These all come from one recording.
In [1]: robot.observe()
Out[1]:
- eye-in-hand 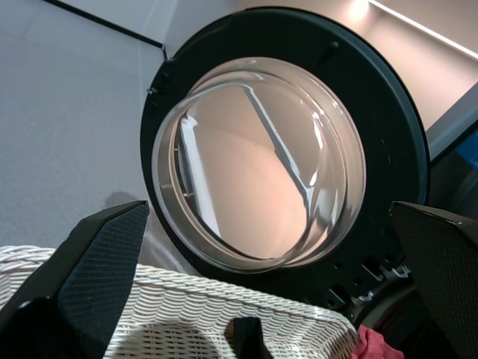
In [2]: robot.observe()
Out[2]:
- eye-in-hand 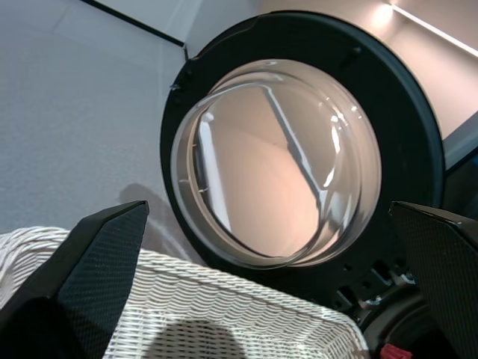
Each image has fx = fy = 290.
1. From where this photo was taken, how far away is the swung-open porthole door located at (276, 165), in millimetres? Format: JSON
{"estimate_mm": 354}
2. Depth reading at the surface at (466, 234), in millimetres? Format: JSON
{"estimate_mm": 75}
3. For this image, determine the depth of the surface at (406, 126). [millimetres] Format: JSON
{"estimate_mm": 290}
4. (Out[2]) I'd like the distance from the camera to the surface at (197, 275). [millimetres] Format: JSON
{"estimate_mm": 258}
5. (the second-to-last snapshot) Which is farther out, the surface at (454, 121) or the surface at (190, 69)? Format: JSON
{"estimate": "surface at (190, 69)"}
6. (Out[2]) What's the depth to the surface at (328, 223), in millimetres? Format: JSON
{"estimate_mm": 341}
